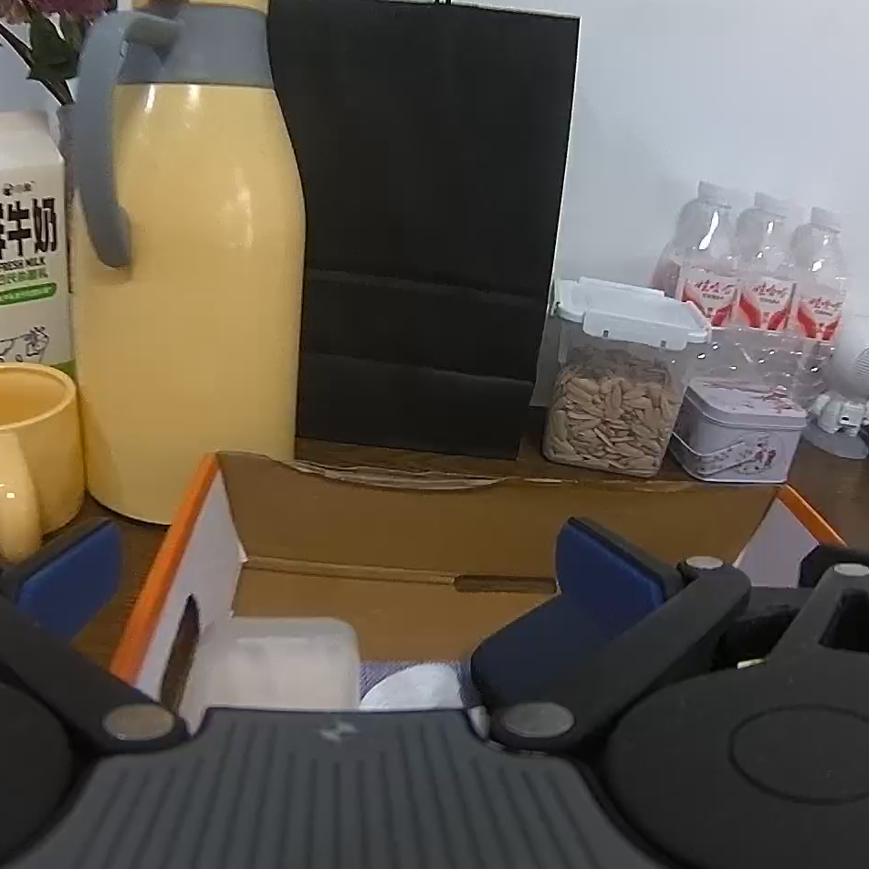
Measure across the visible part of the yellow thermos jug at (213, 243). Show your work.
Actual size ≈ 13.1 cm
Endpoints: (70, 243), (304, 243)
Size in the image = 304 − 70 = 234 px
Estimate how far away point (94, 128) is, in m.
0.28
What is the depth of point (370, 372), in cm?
49.9
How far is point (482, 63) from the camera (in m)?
0.42
